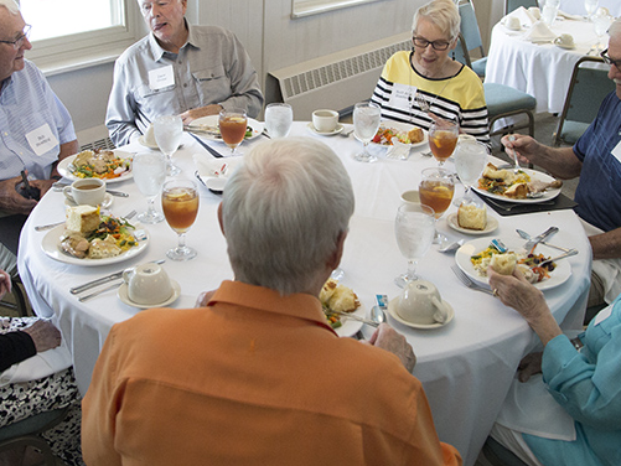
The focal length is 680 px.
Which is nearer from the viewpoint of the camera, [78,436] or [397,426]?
[397,426]

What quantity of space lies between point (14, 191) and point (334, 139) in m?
1.21

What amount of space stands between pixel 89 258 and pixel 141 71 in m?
1.65

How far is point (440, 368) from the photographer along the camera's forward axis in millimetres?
1456

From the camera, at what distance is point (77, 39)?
154 inches

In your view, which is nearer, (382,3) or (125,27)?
(125,27)

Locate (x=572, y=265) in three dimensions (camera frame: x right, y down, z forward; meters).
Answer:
(0.69, 0.09, 1.82)

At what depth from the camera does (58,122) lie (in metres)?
2.91

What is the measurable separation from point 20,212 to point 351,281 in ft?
4.88

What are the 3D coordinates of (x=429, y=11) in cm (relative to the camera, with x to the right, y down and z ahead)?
(49, -91, 277)

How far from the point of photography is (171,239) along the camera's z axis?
6.17 feet

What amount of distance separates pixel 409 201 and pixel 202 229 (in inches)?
23.8

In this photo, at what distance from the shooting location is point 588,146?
263cm

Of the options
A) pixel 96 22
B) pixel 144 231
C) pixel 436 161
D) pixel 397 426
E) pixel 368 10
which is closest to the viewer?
pixel 397 426

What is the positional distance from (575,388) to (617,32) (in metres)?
1.45

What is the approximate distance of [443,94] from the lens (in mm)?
2900

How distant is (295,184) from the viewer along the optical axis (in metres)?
0.96

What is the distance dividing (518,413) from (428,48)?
1.67 m

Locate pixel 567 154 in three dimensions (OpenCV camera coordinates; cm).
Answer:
(101, -31, 269)

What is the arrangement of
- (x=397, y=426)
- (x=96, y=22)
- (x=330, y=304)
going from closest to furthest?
(x=397, y=426) < (x=330, y=304) < (x=96, y=22)

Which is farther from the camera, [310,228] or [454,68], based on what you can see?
[454,68]

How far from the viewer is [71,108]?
3.83 metres

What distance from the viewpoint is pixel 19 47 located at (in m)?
2.55
